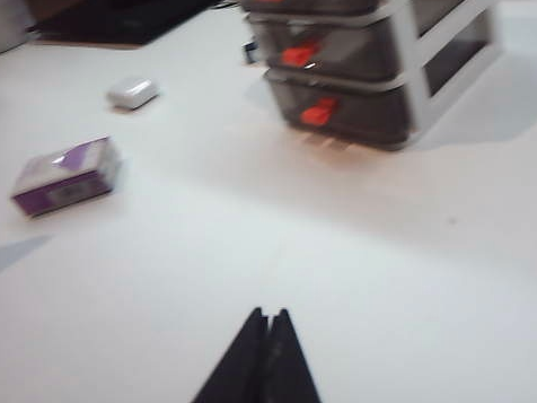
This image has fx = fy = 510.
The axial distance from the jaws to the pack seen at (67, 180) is 26.8 centimetres.
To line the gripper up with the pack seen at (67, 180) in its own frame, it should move 20.1 centimetres left and 17.0 centimetres down.
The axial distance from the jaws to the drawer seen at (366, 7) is 24.8 centimetres.
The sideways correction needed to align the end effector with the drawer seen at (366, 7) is 3.2 centimetres right.
